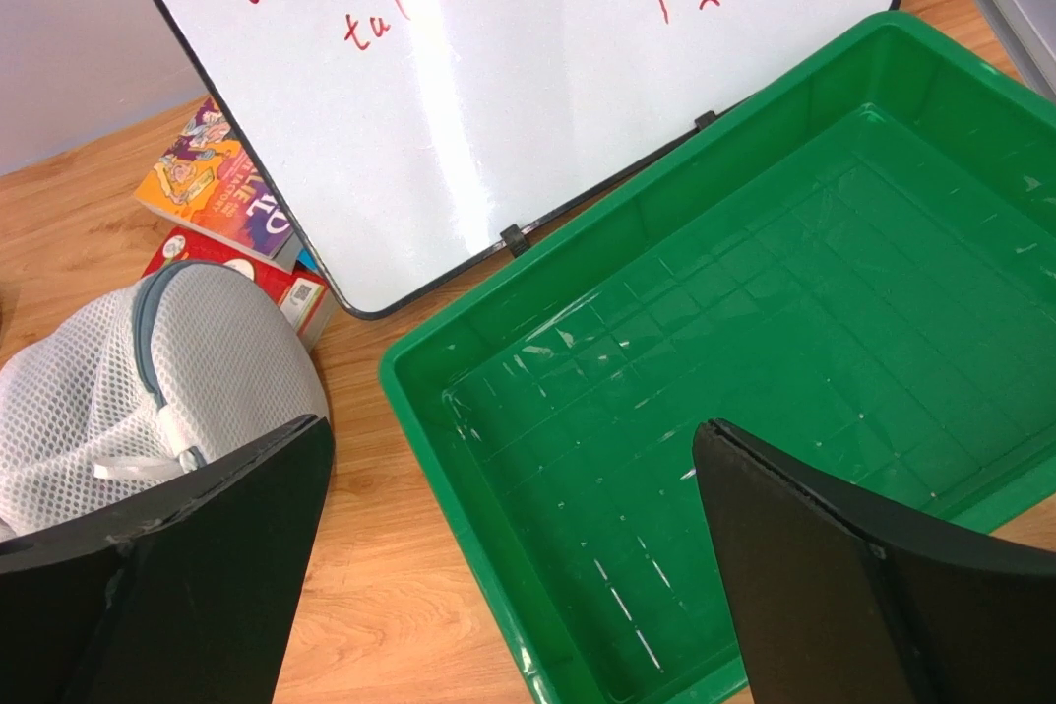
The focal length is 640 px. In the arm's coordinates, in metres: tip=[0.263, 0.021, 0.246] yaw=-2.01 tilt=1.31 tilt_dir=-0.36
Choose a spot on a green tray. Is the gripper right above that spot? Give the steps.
Green tray: at (854, 284)
Where the gripper would land: (641, 544)
Error right in the image ≈ 0.137 m
Error up in the image ≈ 0.139 m
Image right, in the arm's axes = (cos(yaw), sin(yaw)) = (cos(-2.01), sin(-2.01)) = (-0.425, -0.905)
Image up, in the arm's axes = (-sin(yaw), cos(yaw)) = (0.905, -0.425)
Move = error right × image right + error up × image up = 0.137 × (-0.425, -0.905) + 0.139 × (0.905, -0.425) = (0.068, -0.183) m
Goal = tip + move = (0.263, 0.021) + (0.068, -0.183) = (0.331, -0.162) m
Distance to move = √(0.068² + (-0.183)²) = 0.195 m
Lined up (within 0.02 m)? 0.195 ≥ 0.02, so no
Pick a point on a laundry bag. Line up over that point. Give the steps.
Laundry bag: at (171, 372)
Where the gripper would land: (641, 544)
Error right in the image ≈ -0.207 m
Error up in the image ≈ 0.074 m
Image right, in the arm's axes = (cos(yaw), sin(yaw)) = (cos(-2.01), sin(-2.01)) = (-0.425, -0.905)
Image up, in the arm's axes = (-sin(yaw), cos(yaw)) = (0.905, -0.425)
Move = error right × image right + error up × image up = -0.207 × (-0.425, -0.905) + 0.074 × (0.905, -0.425) = (0.155, 0.156) m
Goal = tip + move = (0.263, 0.021) + (0.155, 0.156) = (0.418, 0.177) m
Distance to move = √(0.155² + 0.156²) = 0.220 m
Lined up before moving (within 0.02 m)? 0.220 ≥ 0.02, so no
